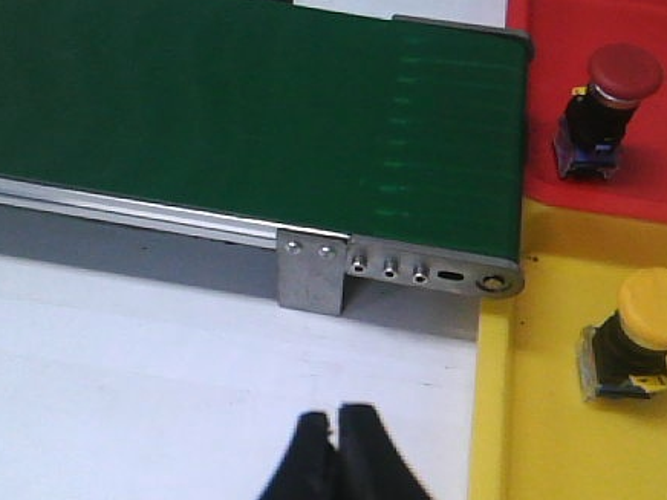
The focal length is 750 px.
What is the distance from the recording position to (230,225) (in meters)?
0.35

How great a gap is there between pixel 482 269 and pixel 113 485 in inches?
7.64

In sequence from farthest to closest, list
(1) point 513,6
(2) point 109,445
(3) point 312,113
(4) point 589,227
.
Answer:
(1) point 513,6 → (4) point 589,227 → (3) point 312,113 → (2) point 109,445

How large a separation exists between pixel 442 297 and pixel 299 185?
0.11 m

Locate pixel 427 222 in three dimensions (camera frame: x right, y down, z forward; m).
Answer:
(0.043, -0.013, 0.347)

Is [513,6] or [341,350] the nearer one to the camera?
[341,350]

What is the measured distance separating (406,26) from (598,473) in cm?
25.1

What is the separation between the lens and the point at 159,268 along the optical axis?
16.16 inches

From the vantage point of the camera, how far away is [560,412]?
14.58 inches

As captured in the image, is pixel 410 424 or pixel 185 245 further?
pixel 185 245

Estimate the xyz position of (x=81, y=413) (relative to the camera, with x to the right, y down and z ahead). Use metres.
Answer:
(-0.121, 0.079, 0.362)

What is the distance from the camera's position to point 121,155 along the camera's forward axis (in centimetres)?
36.1

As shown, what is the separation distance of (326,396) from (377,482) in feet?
0.94

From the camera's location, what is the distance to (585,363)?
371 millimetres

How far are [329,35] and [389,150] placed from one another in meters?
0.09

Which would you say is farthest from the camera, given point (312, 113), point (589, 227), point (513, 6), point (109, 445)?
point (513, 6)

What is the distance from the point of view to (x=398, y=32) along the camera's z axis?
41.6 cm

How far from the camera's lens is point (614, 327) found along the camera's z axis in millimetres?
341

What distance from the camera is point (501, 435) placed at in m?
0.34

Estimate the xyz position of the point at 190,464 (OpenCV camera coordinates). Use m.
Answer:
(-0.067, 0.100, 0.350)

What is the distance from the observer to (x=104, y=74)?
389mm

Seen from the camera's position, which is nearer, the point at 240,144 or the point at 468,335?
the point at 240,144

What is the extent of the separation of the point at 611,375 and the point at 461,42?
7.56 inches
